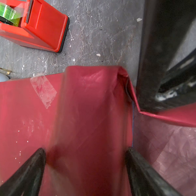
I need to know which of the paper seen at <14, 119> and the red tape dispenser seen at <31, 25> is closer to the gripper fingertips.

paper

